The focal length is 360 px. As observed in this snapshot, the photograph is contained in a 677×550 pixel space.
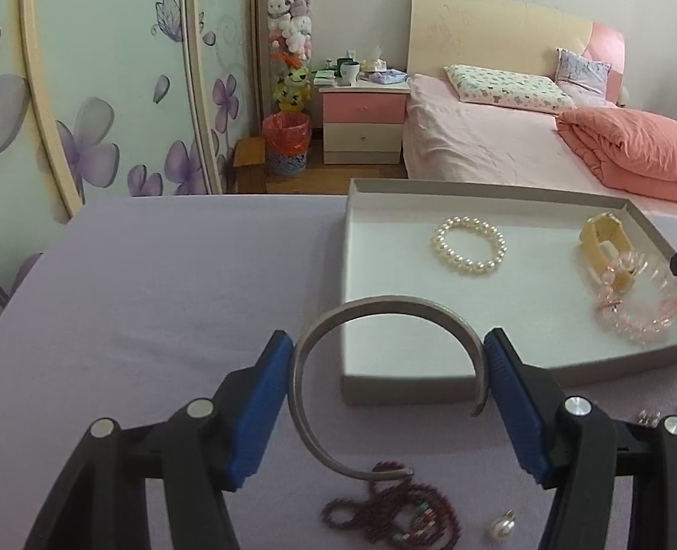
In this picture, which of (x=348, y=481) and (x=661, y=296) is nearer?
(x=348, y=481)

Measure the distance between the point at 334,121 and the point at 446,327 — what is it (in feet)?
6.083

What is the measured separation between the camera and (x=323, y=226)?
0.334m

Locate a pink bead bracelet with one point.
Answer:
[636,302]

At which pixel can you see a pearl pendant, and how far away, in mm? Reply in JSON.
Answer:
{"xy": [500, 527], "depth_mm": 138}

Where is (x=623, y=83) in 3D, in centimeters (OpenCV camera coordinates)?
(196.9, -133.5, 167.6)

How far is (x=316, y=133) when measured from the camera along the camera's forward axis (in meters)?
1.975

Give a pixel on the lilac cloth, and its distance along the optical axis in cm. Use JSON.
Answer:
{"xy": [126, 305], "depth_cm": 26.6}

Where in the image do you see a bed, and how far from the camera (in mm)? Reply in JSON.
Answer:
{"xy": [509, 140], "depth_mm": 1218}

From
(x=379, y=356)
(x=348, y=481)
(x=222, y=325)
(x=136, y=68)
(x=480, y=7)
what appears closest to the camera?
(x=348, y=481)

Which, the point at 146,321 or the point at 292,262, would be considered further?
the point at 292,262

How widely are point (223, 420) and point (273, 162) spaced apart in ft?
6.088

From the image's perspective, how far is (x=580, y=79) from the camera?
5.122 feet

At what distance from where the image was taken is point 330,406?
207 millimetres

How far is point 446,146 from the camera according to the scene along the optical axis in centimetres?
118.4

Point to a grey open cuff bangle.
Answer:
[373, 306]

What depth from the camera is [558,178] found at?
1022 mm

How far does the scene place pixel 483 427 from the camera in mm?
189

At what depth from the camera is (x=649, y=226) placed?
28.1cm

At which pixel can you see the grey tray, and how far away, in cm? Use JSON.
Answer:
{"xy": [367, 390], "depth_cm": 19.1}

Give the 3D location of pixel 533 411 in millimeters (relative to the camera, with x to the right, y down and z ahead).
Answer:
(44, 33, 72)

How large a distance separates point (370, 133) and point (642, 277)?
173.5 cm

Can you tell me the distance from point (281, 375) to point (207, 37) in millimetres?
1547
